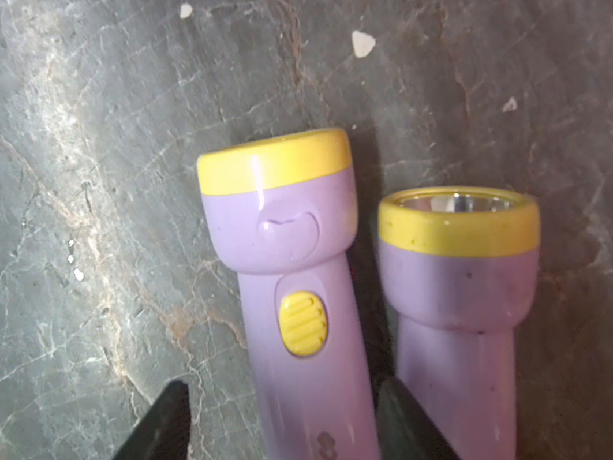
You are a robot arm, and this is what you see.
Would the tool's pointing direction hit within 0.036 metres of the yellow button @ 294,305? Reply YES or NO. YES
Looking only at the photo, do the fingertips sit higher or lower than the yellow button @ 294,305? Lower
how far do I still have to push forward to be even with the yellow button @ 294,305 Roughly 1.8 centimetres
